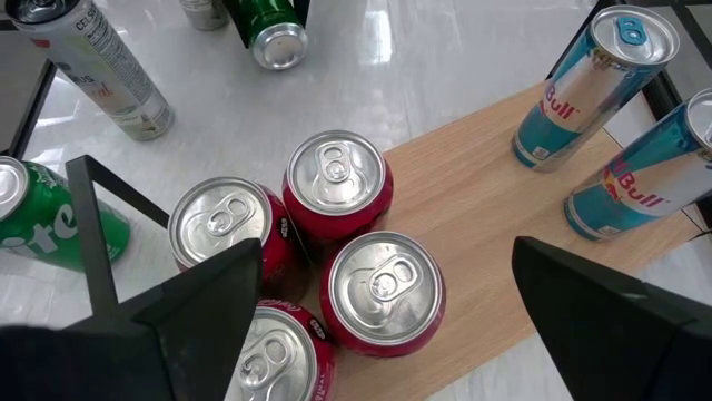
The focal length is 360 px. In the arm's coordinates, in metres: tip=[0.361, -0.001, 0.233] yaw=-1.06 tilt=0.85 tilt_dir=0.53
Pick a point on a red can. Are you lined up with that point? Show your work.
Red can: pixel (382, 296)
Spot straight below the gripper: (381, 310)
Gap right in the picture ≈ 0.001 m
Gap up in the picture ≈ 0.006 m
Picture right, in the arm's axes = (cos(yaw), sin(yaw)) = (cos(-1.06), sin(-1.06)) = (0.489, -0.872)
Picture up, in the arm's axes = (-sin(yaw), cos(yaw)) = (0.872, 0.489)
Move = gap right × picture right + gap up × picture up = 0.001 × (0.489, -0.872) + 0.006 × (0.872, 0.489) = (0.006, 0.002) m
Goal = tip + move = (0.361, -0.001) + (0.006, 0.002) = (0.367, 0.001) m
Length of the move = √(0.006² + 0.002²) = 0.006 m
Lined up (within 0.02 m)? 0.006 < 0.02, so yes
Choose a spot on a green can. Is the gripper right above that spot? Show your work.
Green can: pixel (38, 221)
Spot straight below the gripper: (381, 310)
Gap right in the picture ≈ -0.243 m
Gap up in the picture ≈ 0.072 m
Picture right, in the arm's axes = (cos(yaw), sin(yaw)) = (cos(-1.06), sin(-1.06)) = (0.489, -0.872)
Picture up, in the arm's axes = (-sin(yaw), cos(yaw)) = (0.872, 0.489)
Move = gap right × picture right + gap up × picture up = -0.243 × (0.489, -0.872) + 0.072 × (0.872, 0.489) = (-0.056, 0.247) m
Goal = tip + move = (0.361, -0.001) + (-0.056, 0.247) = (0.305, 0.246) m
Length of the move = √((-0.056)² + 0.247²) = 0.253 m
Lined up (within 0.02 m)? 0.253 ≥ 0.02, so no
